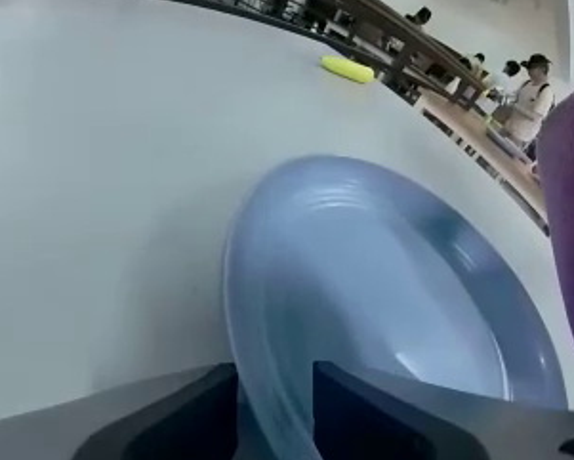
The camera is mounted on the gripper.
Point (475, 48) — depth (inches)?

173.5 in

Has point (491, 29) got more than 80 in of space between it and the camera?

Yes

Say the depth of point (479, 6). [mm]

3992 mm

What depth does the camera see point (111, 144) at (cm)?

17.5 cm

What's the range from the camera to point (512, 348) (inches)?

7.5 in

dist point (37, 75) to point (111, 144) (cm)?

13.0 cm

